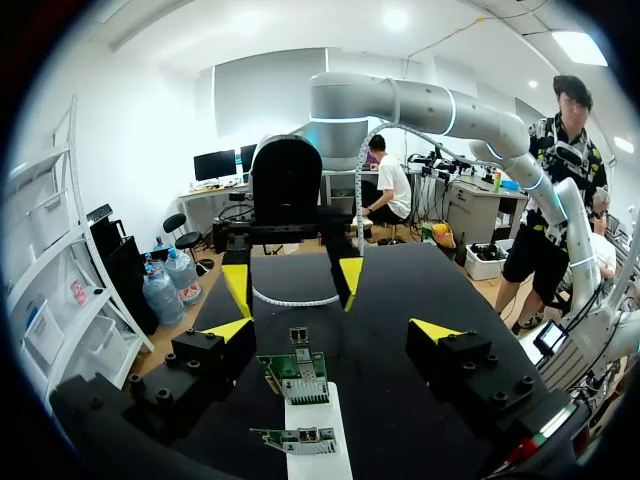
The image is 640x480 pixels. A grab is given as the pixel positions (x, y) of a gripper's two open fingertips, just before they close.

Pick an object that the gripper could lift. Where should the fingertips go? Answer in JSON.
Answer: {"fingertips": [[273, 349], [318, 349]]}

